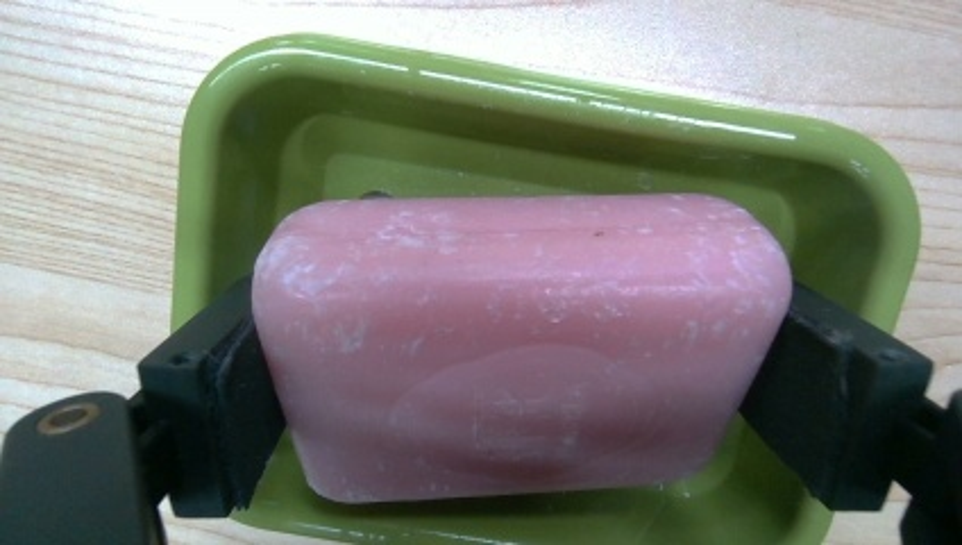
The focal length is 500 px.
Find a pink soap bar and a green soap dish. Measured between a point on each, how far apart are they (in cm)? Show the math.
Pink soap bar: pixel (516, 341), depth ~ 6.4 cm
Green soap dish: pixel (330, 119), depth ~ 9.9 cm
Offset in the image plane ~ 5.3 cm
Depth offset = 9.9 - 6.4 = 3.5 cm
Straight-line distance = sqrt(offset in the image plane**2 + depth offset**2) = sqrt(5.3**2 + 3.5**2) = 6.4 cm
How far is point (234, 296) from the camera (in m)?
0.086
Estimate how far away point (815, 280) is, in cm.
9.9
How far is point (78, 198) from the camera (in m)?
0.119
